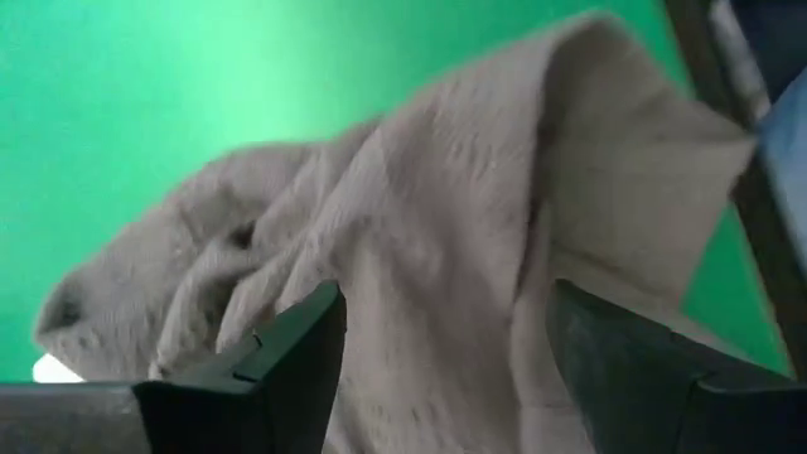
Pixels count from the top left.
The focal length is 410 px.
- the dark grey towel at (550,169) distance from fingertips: 8 cm
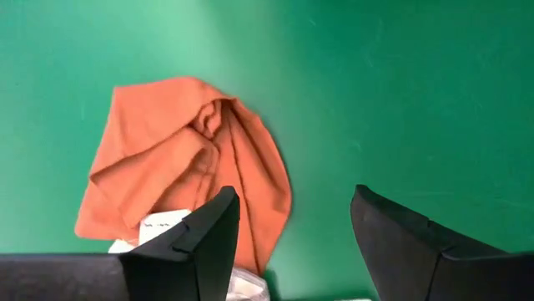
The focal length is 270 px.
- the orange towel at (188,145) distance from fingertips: 15 cm
